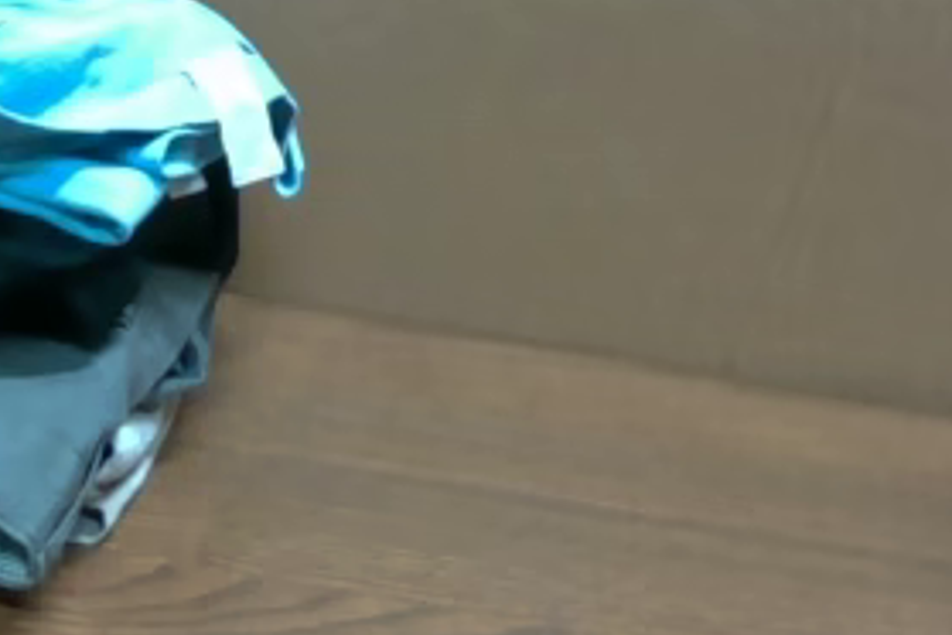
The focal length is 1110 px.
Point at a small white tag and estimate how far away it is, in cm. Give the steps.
Location: (223, 80)
Edges: (211, 52), (264, 178)
Size in the image = sqrt((264 - 211)^2 + (178 - 52)^2) = 137 px
Actual size ≈ 4.6 cm
Depth = focal length * actual size / size in the image = 1110 * 4.6 / 137 = 37.3 cm
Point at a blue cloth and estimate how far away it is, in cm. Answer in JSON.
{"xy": [25, 80], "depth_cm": 34.0}
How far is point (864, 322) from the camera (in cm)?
62.2
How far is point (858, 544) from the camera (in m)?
0.496
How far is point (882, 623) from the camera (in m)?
0.445
